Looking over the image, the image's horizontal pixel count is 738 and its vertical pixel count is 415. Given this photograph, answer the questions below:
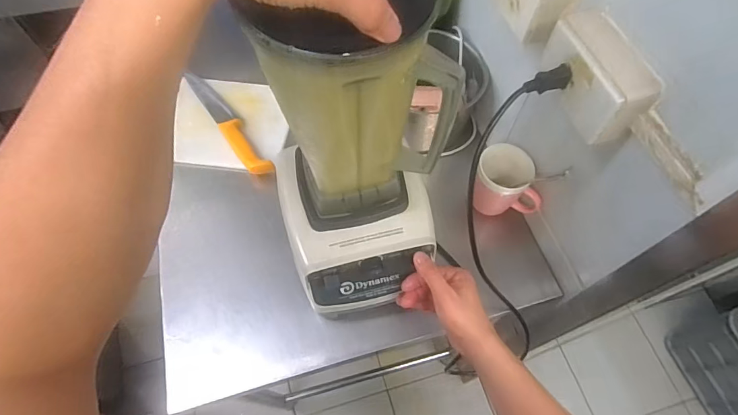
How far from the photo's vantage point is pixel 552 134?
62.3 cm

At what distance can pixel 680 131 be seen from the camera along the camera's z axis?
1.278 ft

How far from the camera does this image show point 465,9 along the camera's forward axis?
739 mm

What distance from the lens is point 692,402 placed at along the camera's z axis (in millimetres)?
1383

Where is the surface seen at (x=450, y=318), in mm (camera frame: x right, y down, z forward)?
(95, 129, 485)

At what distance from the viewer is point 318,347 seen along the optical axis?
0.620 meters

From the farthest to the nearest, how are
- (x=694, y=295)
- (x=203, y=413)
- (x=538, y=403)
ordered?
(x=694, y=295), (x=203, y=413), (x=538, y=403)

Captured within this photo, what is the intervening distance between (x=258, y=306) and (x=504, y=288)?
405mm

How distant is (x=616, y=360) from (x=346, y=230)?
1260 mm

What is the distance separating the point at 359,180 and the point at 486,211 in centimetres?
31.8

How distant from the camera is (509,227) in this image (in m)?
0.728

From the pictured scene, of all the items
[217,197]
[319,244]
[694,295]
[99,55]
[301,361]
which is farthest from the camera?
[694,295]

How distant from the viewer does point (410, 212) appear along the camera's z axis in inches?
20.85

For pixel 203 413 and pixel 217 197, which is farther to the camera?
pixel 203 413

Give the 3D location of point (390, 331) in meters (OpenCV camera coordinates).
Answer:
(0.033, 0.190, 0.644)

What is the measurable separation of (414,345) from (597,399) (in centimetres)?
61.4

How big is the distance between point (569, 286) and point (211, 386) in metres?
0.545

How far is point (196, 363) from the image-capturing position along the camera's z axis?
23.62 inches

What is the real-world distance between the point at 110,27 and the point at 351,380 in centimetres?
137.1

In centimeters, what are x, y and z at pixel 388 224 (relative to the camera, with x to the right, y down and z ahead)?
(2.5, 2.1, 52.1)

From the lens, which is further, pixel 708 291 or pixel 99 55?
pixel 708 291

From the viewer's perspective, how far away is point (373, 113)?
35.4 cm

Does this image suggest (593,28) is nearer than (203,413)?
Yes
